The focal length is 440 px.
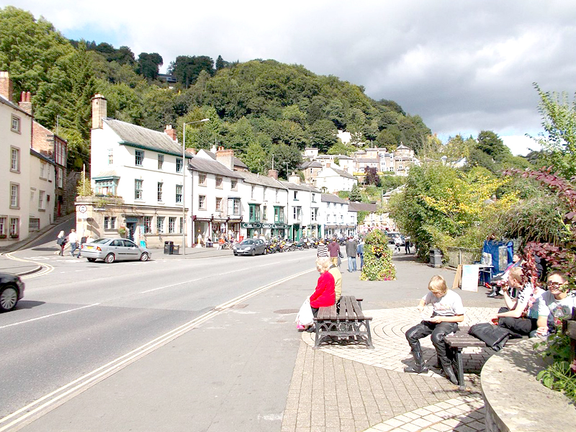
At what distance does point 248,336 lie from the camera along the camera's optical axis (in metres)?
8.43

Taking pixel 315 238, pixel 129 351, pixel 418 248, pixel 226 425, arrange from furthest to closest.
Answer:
pixel 315 238
pixel 418 248
pixel 129 351
pixel 226 425

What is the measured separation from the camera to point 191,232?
44.5 m

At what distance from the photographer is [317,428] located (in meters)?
4.44

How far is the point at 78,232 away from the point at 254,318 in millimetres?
28576

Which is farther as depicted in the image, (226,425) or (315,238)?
(315,238)

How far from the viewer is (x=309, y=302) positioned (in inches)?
340

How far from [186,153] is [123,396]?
41348 millimetres

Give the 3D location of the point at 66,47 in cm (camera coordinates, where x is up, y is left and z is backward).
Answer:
(2069, 2713, -5362)

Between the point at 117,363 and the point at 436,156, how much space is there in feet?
92.2

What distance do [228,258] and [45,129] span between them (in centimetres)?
2450

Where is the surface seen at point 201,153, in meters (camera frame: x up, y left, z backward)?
(8.01, 11.07, -56.31)

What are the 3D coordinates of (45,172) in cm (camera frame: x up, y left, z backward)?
(398, 2219, -3997)

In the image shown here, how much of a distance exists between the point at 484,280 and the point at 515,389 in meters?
13.3

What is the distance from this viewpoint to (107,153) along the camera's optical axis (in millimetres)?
38406

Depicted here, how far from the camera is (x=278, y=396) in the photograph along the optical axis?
5.39 meters

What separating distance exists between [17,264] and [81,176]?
31812 mm

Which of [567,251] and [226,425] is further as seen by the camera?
[226,425]

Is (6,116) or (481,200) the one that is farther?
(6,116)

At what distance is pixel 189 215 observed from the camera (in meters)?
44.1

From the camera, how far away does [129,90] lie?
73500 millimetres

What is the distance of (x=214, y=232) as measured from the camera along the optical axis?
48250mm

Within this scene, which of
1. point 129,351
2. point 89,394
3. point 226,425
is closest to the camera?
point 226,425
